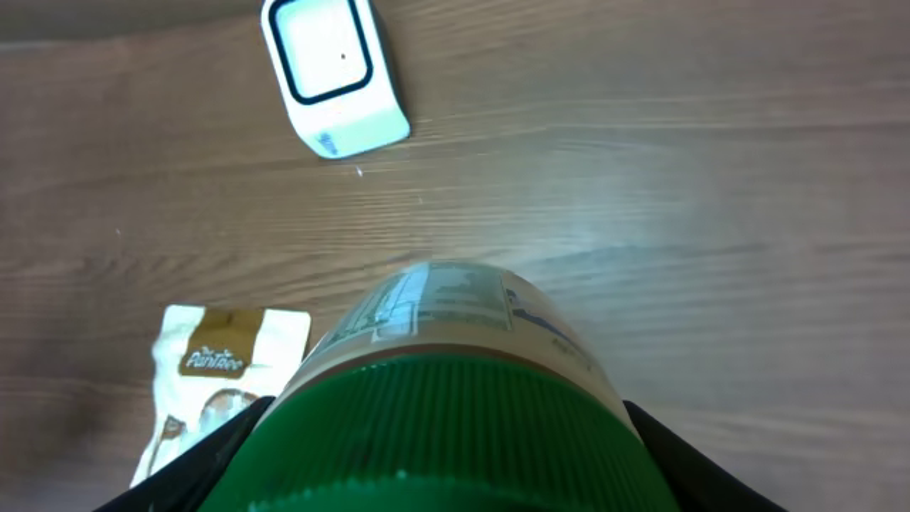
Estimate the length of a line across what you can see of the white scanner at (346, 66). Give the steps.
Actual span ≈ 9.0 cm
Edge pixels: (280, 87), (387, 54)
Span in the image = sqrt((387 - 280)^2 + (87 - 54)^2) = 112 px
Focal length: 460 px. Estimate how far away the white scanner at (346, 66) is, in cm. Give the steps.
Depth = focal length * actual span / span in the image = 460 * 9.0 / 112 = 37.0 cm
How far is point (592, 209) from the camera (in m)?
0.37
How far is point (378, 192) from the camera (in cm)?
41.1
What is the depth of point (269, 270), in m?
0.42
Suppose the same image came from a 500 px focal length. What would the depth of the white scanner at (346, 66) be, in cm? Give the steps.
Depth = focal length * actual span / span in the image = 500 * 9.0 / 112 = 40.2 cm
